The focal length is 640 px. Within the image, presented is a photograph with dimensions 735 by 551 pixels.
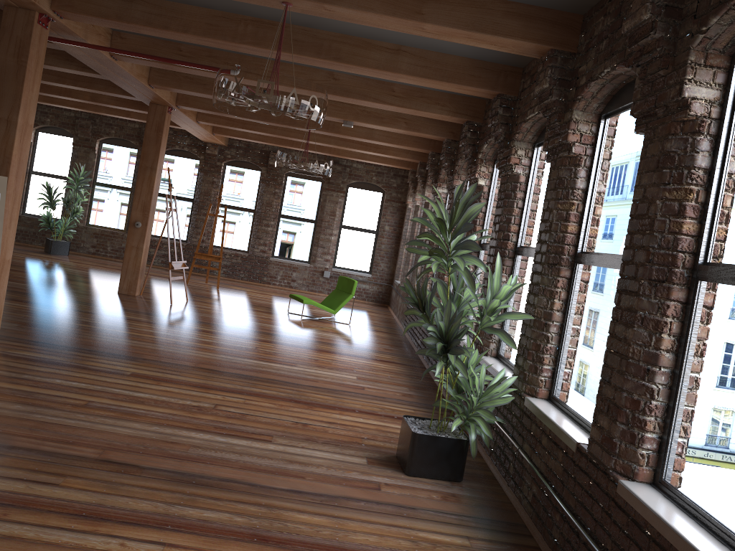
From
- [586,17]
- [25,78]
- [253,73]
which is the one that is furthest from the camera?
[25,78]

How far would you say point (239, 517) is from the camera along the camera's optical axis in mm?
3391

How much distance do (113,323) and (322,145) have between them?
5541 millimetres

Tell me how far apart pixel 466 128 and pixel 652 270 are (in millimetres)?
4645

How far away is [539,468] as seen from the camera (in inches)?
155

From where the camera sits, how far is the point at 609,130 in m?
4.26

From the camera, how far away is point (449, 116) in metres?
7.39

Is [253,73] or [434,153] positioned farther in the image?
[434,153]

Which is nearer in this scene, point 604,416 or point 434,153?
point 604,416

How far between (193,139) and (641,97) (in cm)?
1292

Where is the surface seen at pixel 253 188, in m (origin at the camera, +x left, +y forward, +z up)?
(2.72, 15.20, 1.38)

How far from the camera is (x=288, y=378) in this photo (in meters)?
6.59

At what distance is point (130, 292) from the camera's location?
1017cm

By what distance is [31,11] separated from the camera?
5.72m

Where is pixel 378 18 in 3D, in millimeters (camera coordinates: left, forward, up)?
(-78, 4486, 1608)

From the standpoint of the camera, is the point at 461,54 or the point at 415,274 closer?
the point at 461,54

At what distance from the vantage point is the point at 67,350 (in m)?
6.17

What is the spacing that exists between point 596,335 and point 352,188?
1174 cm

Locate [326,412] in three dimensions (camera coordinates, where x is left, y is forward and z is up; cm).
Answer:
(36, 562, -147)

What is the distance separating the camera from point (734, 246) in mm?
2713

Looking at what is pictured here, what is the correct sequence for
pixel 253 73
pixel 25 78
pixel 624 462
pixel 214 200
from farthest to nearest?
1. pixel 214 200
2. pixel 25 78
3. pixel 253 73
4. pixel 624 462

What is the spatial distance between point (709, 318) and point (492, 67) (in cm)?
375

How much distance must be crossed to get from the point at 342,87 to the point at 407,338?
488 centimetres
